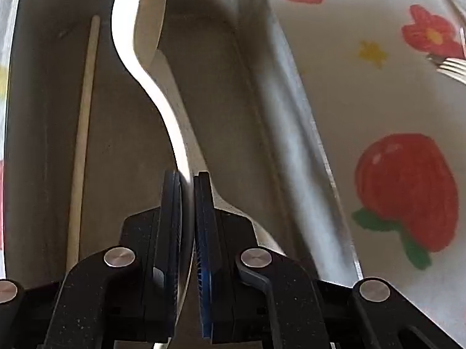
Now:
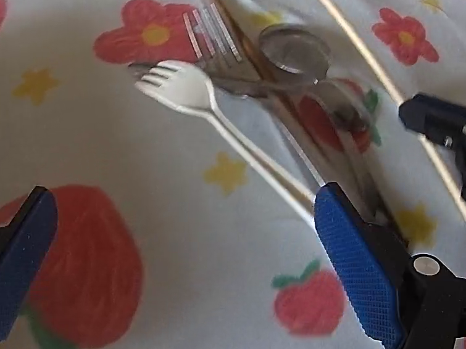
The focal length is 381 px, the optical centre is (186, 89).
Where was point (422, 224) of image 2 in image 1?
out of view
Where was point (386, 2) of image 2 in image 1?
out of view
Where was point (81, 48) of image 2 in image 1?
[393, 33]
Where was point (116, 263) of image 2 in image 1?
[445, 190]
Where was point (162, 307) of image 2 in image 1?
out of view
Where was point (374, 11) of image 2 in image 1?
out of view
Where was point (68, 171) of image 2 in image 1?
[411, 122]
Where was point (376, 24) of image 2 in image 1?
out of view
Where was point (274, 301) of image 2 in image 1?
out of view
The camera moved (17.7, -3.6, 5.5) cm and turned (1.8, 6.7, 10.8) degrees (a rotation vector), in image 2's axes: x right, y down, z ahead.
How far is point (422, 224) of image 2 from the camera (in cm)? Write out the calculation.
In image 1: out of view, so can't triangulate
Depth ≈ 16.6 cm
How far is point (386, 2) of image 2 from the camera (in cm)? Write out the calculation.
In image 1: out of view, so can't triangulate
Depth ≈ 26.6 cm
